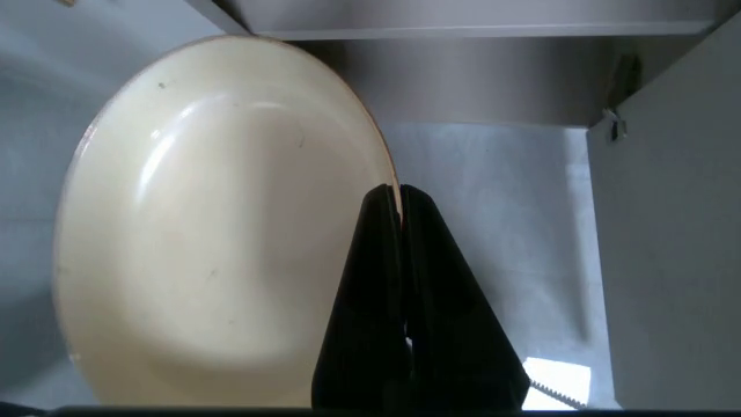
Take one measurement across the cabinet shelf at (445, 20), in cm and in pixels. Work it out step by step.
Actual size ≈ 40.9 cm
Endpoints: (244, 20), (714, 20)
Size in pixels = 714 − 244 = 470 px
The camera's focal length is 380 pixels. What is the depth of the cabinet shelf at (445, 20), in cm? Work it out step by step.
Distance from the camera = focal length × actual size / size in pixels = 380 × 40.9 / 470 = 33.1 cm
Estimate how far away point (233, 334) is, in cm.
16.3
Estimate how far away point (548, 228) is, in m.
0.674
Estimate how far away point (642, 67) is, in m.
0.435
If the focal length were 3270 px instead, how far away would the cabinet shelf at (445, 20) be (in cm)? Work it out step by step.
Distance from the camera = focal length × actual size / size in pixels = 3270 × 40.9 / 470 = 284.6 cm
